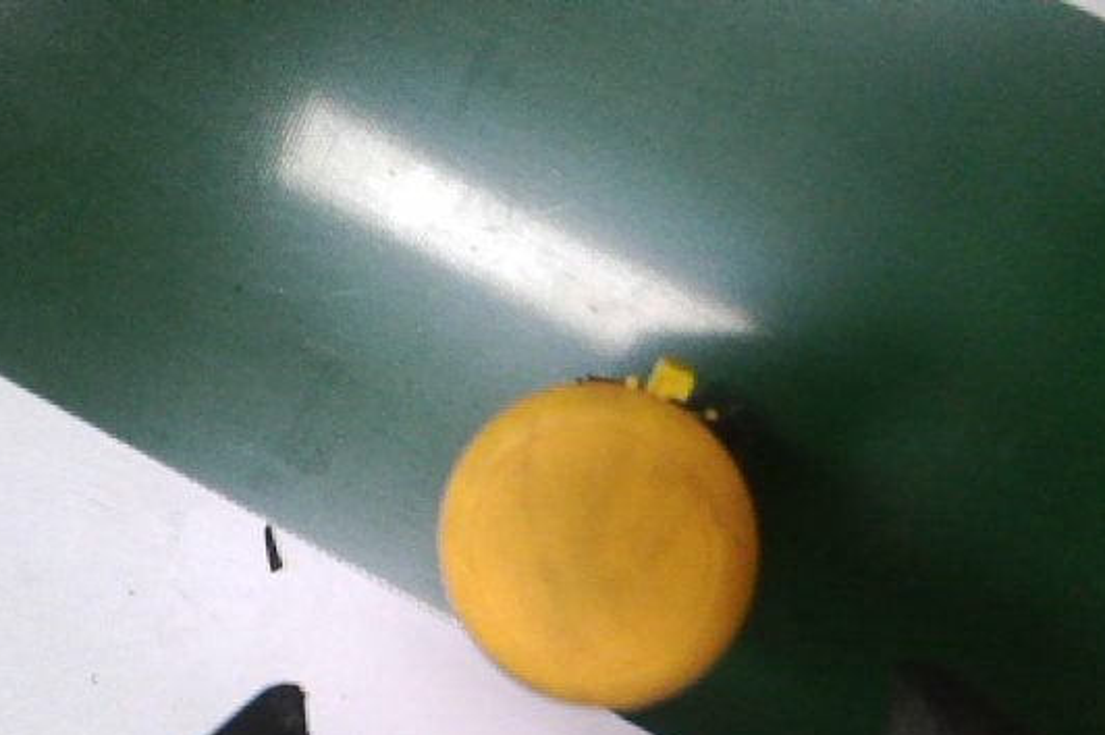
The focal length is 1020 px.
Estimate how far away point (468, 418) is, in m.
0.198
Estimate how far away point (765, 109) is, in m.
0.185
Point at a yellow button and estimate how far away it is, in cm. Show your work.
Position in the image: (601, 545)
Edges: (449, 480), (747, 607)
Size in pixels = sqrt((747 - 449)^2 + (607 - 480)^2) = 324 px
True size: about 4.0 cm
Depth = focal length * true size / size in pixels = 1020 * 4.0 / 324 = 12.6 cm
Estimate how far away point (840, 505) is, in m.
0.188
